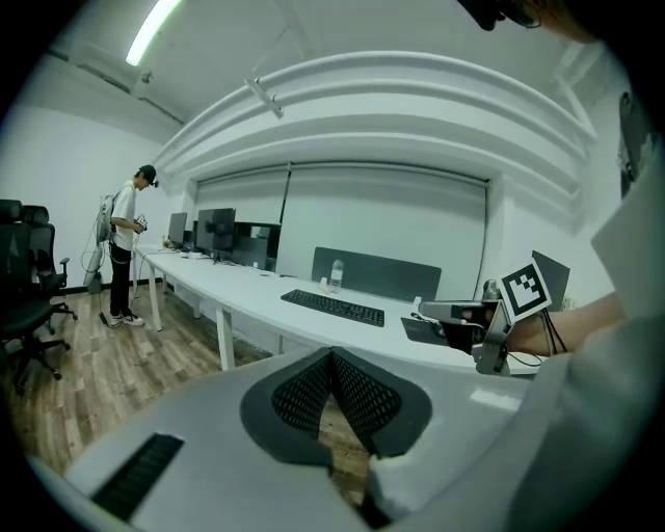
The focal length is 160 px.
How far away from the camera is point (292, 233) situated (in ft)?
4.72

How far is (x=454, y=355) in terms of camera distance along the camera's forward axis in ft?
1.24

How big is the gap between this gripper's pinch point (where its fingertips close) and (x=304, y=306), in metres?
0.55

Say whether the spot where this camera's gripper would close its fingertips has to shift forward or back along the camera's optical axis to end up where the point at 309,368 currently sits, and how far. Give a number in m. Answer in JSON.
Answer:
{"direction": "back", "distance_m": 0.031}

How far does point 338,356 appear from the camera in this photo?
9.4cm

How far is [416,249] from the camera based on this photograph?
112.3 centimetres

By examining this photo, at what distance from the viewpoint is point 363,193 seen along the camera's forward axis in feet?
4.03

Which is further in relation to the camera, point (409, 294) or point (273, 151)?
point (273, 151)

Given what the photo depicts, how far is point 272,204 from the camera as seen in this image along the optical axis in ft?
4.93

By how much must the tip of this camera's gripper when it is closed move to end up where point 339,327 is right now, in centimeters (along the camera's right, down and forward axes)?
(1.3, 15.0, 39.0)

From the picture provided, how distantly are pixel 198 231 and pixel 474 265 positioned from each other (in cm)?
249.7

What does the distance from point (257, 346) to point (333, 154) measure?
186.5cm

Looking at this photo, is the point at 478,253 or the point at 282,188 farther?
the point at 282,188

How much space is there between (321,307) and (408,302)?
1.917 ft

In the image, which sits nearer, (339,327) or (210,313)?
(339,327)

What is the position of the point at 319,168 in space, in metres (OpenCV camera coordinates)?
(-0.126, -0.924, 1.335)

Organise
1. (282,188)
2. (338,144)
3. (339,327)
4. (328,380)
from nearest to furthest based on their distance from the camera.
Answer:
(328,380)
(339,327)
(338,144)
(282,188)

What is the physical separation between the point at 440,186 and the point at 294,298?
1.34 m

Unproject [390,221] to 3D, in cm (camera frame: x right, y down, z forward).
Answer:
(45.3, -35.5, 117.5)

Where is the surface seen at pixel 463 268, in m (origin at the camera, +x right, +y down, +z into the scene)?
(1.016, 0.015, 1.011)

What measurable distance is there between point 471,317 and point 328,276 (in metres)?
0.90

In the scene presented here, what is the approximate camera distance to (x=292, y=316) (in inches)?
20.80

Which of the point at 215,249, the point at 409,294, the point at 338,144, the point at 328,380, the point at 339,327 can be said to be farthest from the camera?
the point at 215,249

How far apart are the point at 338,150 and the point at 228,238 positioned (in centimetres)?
113.8

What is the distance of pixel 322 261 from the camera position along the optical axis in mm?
1040

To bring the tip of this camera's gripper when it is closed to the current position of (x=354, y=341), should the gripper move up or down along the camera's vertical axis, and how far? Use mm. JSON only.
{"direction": "down", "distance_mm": 164}

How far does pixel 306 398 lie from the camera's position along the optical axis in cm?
7.2
